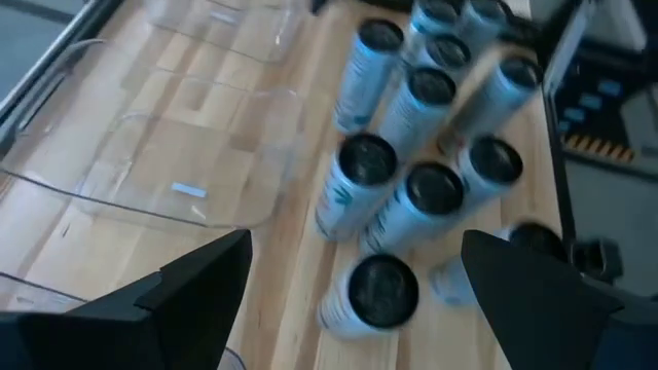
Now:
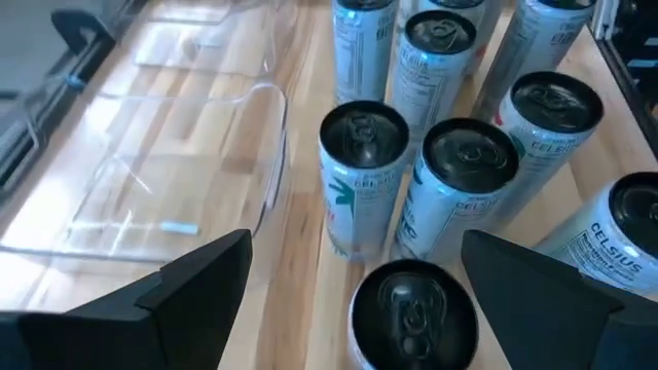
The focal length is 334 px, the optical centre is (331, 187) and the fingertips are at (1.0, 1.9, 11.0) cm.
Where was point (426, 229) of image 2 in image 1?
[393, 231]
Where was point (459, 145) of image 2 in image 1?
[429, 181]
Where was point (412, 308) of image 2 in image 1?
[381, 285]
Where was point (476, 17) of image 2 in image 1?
[458, 76]
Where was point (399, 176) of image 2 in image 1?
[383, 190]
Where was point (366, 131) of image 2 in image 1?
[369, 157]
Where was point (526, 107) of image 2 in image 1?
[477, 160]
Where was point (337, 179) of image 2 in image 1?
[342, 187]
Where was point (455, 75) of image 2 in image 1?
[435, 120]
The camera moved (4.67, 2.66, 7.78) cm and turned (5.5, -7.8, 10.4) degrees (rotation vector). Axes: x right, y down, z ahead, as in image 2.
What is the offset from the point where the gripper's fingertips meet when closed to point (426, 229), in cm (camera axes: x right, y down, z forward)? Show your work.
Match in image 1: (393, 231)
Lens distortion: small
Corrected for the turn = (393, 231) rotated by (-5.5, 7.8, -10.4) degrees = (453, 249)
Parallax in x = 453 - 426 = 27 px
Pixels from centre = 453 - 331 = 122 px
Depth = (focal length * move right - pixels from centre * move ahead) / parallax = (334 * 4.67 - 122 * 7.78) / 27 = (1559.78 - 949.16) / 27 = 610.62 / 27 = 22.6 cm
Right of the camera = (x - centre x) * depth / focal length = (426 - 331) * 22.6 / 334 = 6.4 cm
Down from the camera = (y - centre y) * depth / focal length = (229 - 187) * 22.6 / 334 = 2.8 cm
From the fingertips = (right, down, depth) - fingertips = (6.4, 2.8, 22.6) - (1.0, 1.9, 11.0) = (5.4, 0.9, 11.6) cm
If I closed now, would that point be between the fingertips? no
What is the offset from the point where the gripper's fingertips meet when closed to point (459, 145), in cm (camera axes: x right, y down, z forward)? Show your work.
Match in image 1: (429, 181)
Lens distortion: small
Corrected for the turn = (429, 181) rotated by (-5.5, 7.8, -10.4) degrees = (481, 191)
Parallax in y = 191 - 145 = 46 px
Pixels from centre = 191 - 187 = 4 px
Depth = (focal length * move down - pixels from centre * move ahead) / parallax = (334 * 2.66 - 4 * 7.78) / 46 = (888.44 - 31.12) / 46 = 857.32 / 46 = 18.6 cm
Right of the camera = (x - centre x) * depth / focal length = (459 - 331) * 18.6 / 334 = 7.1 cm
Down from the camera = (y - centre y) * depth / focal length = (145 - 187) * 18.6 / 334 = -2.3 cm
From the fingertips = (right, down, depth) - fingertips = (7.1, -2.3, 18.6) - (1.0, 1.9, 11.0) = (6.1, -4.2, 7.6) cm
If I closed now, would that point be between the fingertips? no
